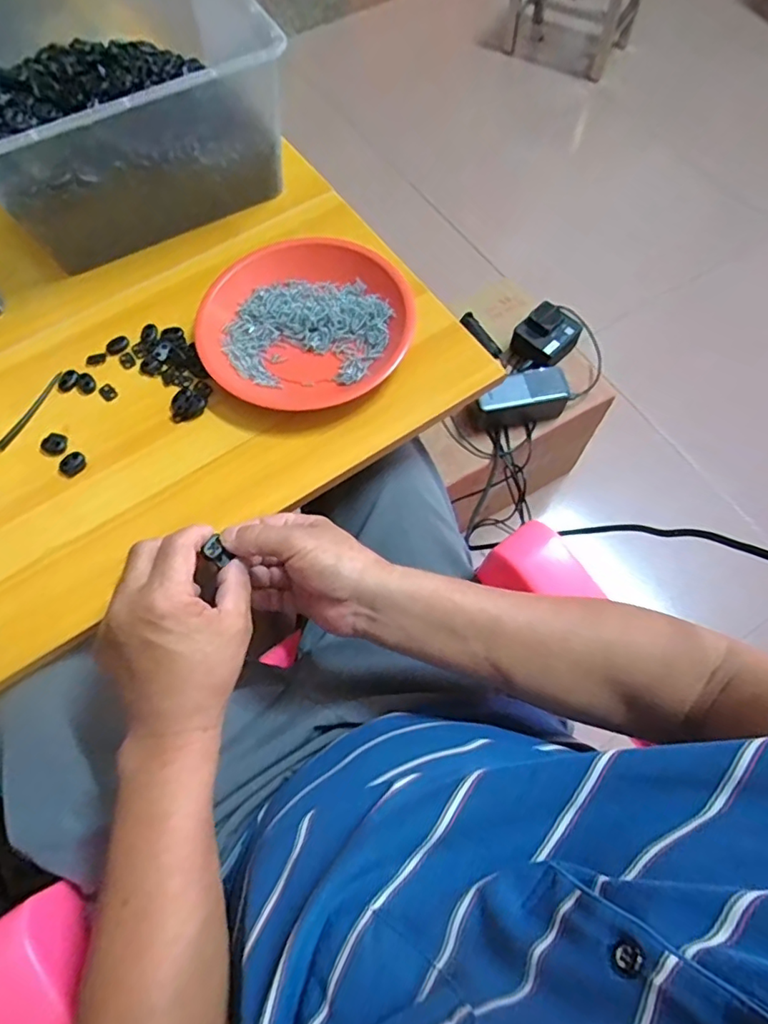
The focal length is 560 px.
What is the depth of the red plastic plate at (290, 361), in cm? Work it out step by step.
Endpoints: (193, 324), (416, 324)
Physical span ≈ 20.7 cm
Apparent span = 416 - 193 = 223 px
Distance from the camera = focal length × physical span / apparent span = 560 × 20.7 / 223 = 52.0 cm
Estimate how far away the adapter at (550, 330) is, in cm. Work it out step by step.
Endpoints: (559, 306), (523, 363)
Physical span ≈ 10.0 cm
Apparent span = √((559 - 523)² + (363 - 306)²) = 67 px
Distance from the camera = focal length × physical span / apparent span = 560 × 10.0 / 67 = 83.6 cm
